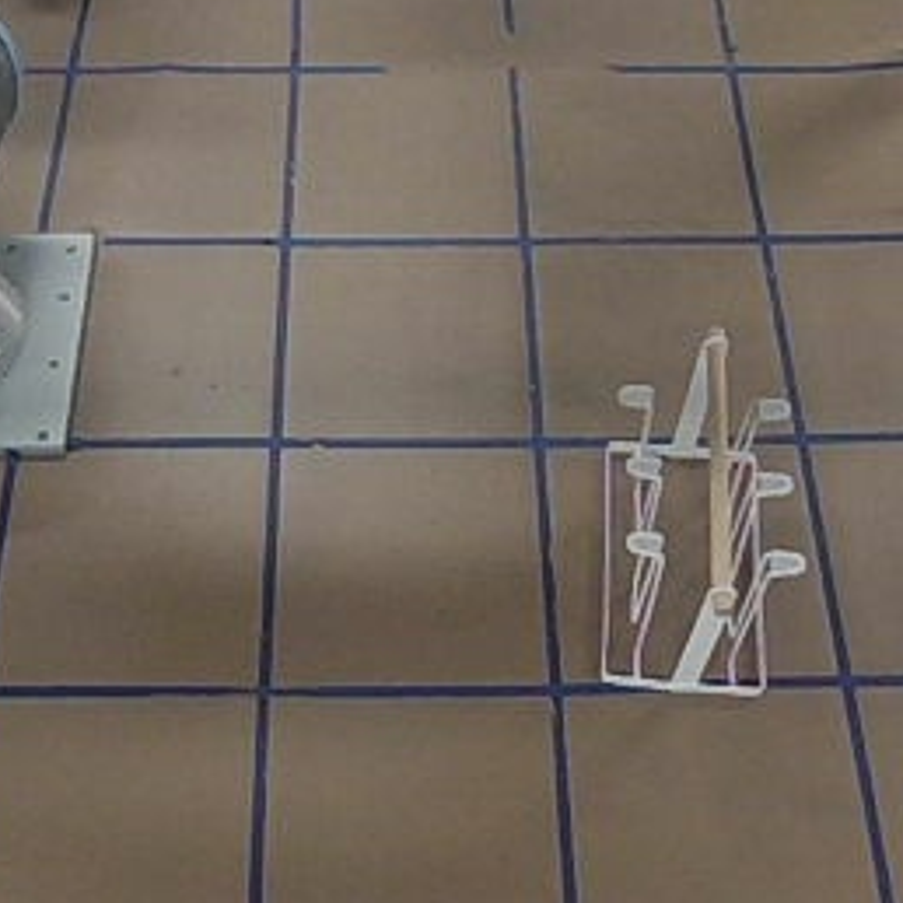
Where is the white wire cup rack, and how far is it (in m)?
(677, 572), 1.110 m
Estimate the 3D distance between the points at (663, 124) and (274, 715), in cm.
76.8
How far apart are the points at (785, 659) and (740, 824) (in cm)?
14.8
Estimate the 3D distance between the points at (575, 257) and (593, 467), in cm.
24.5
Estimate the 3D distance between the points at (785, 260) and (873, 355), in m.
0.133
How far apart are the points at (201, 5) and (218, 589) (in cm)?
74.2
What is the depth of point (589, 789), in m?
1.019
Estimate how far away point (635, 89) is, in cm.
140.6
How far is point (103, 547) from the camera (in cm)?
113.3
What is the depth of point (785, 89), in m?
1.400
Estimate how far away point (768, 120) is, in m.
1.380
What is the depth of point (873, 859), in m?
0.990
